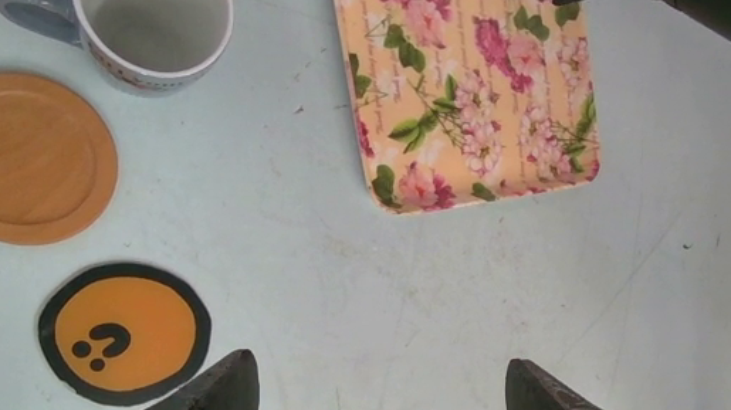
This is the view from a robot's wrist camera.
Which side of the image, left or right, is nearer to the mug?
Left.
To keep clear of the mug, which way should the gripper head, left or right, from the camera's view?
Right.
